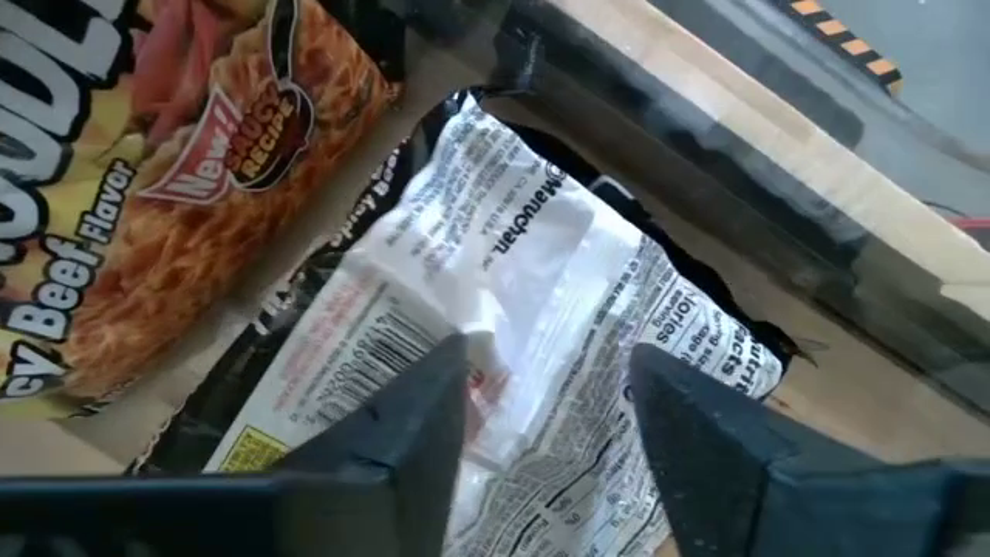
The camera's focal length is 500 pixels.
> Depth reading at the packet at <191, 105>?
It's 90mm away.
> If I want the jaws centered on the packet at <191, 105> vertically in the wrist view, how far up or down do I go?
You need 53mm up.
> Which side of the fingers is the packet at <191, 105> on, and how far over?
Roughly 68mm to the left for the packet at <191, 105>.
